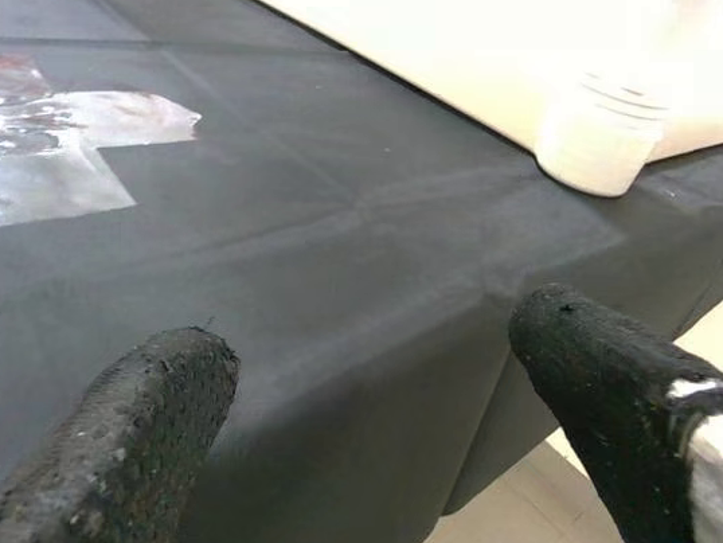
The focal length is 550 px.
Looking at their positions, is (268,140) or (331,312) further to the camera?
(268,140)

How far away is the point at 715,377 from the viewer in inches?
2.51

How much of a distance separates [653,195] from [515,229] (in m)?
0.128

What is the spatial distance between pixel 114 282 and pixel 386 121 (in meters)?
0.206

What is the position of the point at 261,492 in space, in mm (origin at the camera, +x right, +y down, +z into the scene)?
(-25, 56, 135)

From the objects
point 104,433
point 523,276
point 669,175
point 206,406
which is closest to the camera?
point 104,433

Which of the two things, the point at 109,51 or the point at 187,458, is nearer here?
the point at 187,458

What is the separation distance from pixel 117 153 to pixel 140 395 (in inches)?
6.80

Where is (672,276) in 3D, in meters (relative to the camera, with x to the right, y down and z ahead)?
(0.178, 0.003, 0.309)

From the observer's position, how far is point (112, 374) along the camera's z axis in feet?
0.241

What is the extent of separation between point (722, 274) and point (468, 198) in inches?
9.68

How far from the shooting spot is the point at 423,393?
17.1cm

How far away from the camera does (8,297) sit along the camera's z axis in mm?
143

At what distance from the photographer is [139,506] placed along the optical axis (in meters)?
0.061

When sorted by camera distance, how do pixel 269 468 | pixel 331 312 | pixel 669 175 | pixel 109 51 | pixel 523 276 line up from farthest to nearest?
pixel 669 175 → pixel 109 51 → pixel 523 276 → pixel 331 312 → pixel 269 468

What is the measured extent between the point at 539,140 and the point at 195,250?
209mm

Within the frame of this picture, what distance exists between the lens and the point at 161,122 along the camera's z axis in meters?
0.245

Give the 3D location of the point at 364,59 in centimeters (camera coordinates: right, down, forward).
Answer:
(0.3, -16.0, 41.2)

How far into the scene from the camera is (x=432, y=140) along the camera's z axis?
12.28 inches

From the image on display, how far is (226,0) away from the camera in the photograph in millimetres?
467

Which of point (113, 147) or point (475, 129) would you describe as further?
point (475, 129)

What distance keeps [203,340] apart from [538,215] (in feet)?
0.681

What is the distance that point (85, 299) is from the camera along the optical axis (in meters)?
0.149
